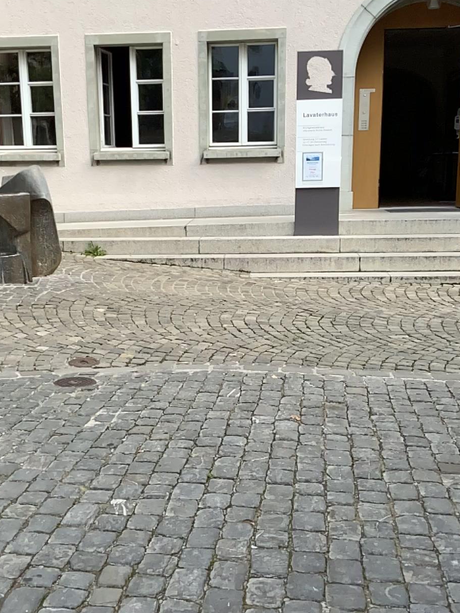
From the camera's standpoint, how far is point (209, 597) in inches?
96.7

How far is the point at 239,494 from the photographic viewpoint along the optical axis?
3226 mm

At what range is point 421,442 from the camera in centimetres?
394

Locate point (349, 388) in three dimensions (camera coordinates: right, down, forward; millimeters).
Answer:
(706, 493, 4773)

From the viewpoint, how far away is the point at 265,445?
3.81 metres

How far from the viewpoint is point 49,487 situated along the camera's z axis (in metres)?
3.25

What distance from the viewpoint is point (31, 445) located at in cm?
374

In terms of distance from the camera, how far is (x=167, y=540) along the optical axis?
282cm

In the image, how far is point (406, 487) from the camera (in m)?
3.38

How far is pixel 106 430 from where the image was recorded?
399 centimetres
